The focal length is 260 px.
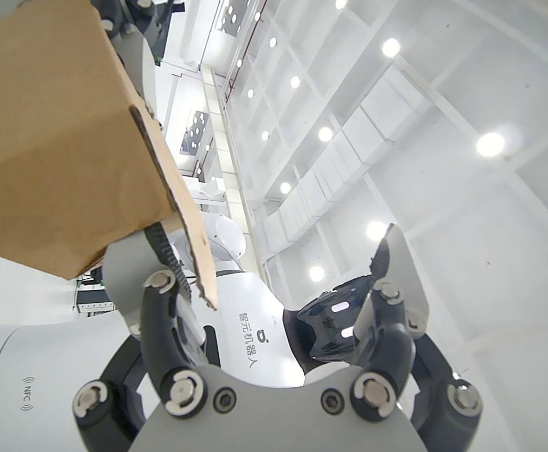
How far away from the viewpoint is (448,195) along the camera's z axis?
3.36 meters

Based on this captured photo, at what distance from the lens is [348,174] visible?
4.12m

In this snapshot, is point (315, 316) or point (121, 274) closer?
point (121, 274)

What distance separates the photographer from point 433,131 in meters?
3.53

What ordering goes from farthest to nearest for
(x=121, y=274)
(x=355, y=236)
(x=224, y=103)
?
(x=224, y=103), (x=355, y=236), (x=121, y=274)

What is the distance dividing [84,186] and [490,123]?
13.460 ft

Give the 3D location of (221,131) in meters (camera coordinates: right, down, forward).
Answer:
(-1.490, -2.652, 7.132)

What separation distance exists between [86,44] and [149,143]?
0.05 m

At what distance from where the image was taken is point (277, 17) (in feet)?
19.03

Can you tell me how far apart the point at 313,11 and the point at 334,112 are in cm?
248.4

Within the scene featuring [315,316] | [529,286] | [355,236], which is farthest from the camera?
[355,236]

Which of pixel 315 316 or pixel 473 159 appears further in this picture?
pixel 473 159

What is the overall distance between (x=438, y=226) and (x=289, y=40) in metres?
5.12

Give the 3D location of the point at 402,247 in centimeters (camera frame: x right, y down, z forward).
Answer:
(5.4, 0.9, 10.5)

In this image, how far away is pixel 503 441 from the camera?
2385mm

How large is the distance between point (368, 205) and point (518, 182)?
6.817 feet

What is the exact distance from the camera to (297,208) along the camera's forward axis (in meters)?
5.10

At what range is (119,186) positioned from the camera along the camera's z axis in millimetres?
101

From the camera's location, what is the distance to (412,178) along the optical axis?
12.335ft

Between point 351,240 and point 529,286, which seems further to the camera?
point 351,240

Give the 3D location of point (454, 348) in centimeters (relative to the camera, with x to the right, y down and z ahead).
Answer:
(226.9, 153.4, 305.4)

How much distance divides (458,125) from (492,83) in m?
0.60

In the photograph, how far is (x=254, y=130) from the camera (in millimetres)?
6683
